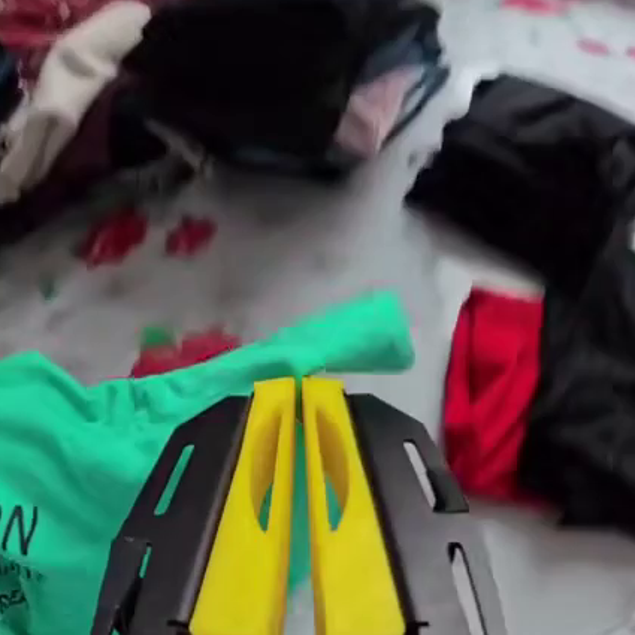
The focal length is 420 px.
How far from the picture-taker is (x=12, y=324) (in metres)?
0.566

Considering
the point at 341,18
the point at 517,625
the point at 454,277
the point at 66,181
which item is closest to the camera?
the point at 517,625

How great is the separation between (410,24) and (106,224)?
1.794 ft

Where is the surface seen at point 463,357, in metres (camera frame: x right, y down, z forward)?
(0.131, 0.033, 0.363)

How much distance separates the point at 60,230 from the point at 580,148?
2.596 feet

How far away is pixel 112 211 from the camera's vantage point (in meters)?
0.661

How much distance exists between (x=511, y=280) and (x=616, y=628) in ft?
1.132

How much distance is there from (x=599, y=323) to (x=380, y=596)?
1.161ft

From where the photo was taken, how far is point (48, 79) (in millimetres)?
493

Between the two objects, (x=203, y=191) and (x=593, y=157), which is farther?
(x=203, y=191)

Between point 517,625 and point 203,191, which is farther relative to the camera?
point 203,191

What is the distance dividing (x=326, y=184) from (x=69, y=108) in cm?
38.1

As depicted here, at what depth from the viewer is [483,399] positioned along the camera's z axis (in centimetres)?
32.0

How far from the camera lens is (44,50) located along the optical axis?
0.617m

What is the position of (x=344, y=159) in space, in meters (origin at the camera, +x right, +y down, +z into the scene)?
(0.036, -0.203, 0.524)

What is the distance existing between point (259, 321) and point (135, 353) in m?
0.158

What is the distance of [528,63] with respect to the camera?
27.55 inches

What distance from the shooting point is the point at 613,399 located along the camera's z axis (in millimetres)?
288

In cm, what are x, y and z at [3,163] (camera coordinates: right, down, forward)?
(-51.6, -28.5, 57.1)

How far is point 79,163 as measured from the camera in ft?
1.757

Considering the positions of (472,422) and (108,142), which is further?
(108,142)

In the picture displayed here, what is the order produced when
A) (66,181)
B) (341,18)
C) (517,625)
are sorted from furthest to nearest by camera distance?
(66,181)
(341,18)
(517,625)

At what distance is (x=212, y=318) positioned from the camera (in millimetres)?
475
